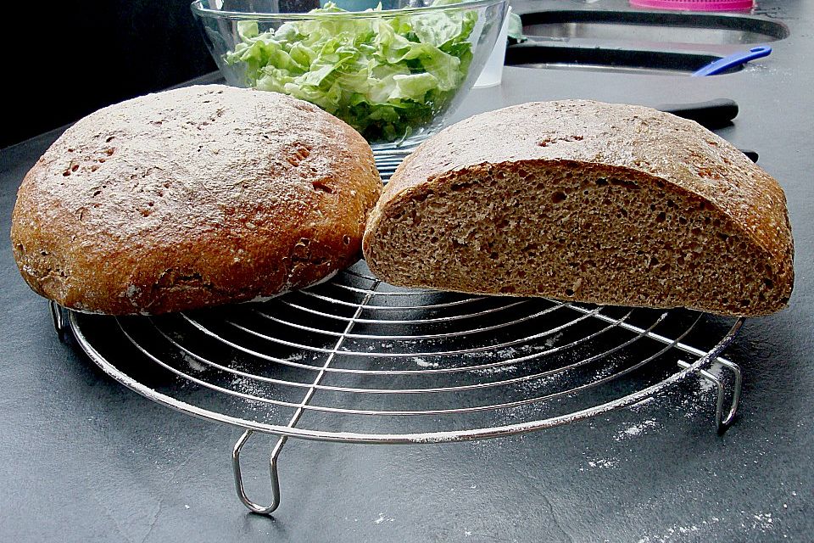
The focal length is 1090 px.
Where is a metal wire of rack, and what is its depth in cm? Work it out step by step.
Pixel: (402, 360)
Opposite edges: (61, 329), (733, 365)
Apparent size = sqrt((733 - 61)**2 + (365 - 329)**2) = 673 px
Physical size ~ 33.4 cm
Distance = focal length * physical size / apparent size = 1090 * 33.4 / 673 = 54.1 cm
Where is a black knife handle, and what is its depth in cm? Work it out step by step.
Pixel: (705, 111)
Opposite edges: (655, 108), (737, 113)
Apparent size = sqrt((737 - 655)**2 + (113 - 108)**2) = 82 px
Physical size ~ 5.9 cm
Distance = focal length * physical size / apparent size = 1090 * 5.9 / 82 = 78.4 cm
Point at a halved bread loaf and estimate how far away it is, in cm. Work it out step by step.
Pixel: (587, 213)
Opposite edges: (380, 199), (790, 230)
Apparent size = sqrt((790 - 380)**2 + (230 - 199)**2) = 411 px
Physical size ~ 20.9 cm
Distance = focal length * physical size / apparent size = 1090 * 20.9 / 411 = 55.4 cm
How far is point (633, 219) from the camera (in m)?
0.542
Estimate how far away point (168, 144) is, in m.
0.578
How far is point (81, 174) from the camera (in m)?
0.569
